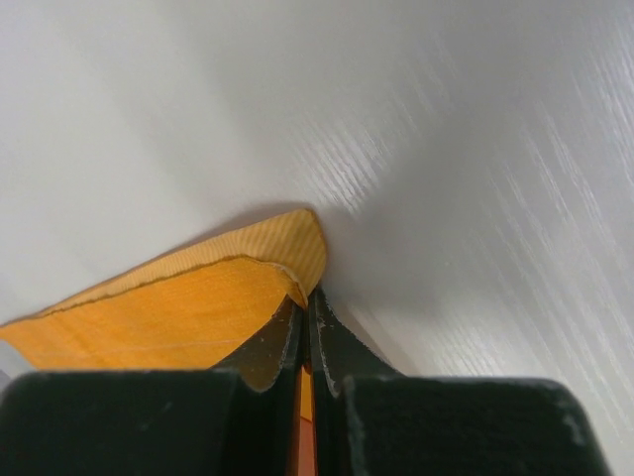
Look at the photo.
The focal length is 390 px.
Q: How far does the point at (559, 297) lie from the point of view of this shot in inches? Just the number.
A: 4.0
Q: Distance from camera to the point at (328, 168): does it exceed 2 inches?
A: yep
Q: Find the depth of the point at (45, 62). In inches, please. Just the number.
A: 5.6
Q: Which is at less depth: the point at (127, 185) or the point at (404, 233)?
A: point at (404, 233)
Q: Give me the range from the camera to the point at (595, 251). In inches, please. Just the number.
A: 3.5
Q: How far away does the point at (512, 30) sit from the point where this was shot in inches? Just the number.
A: 2.9
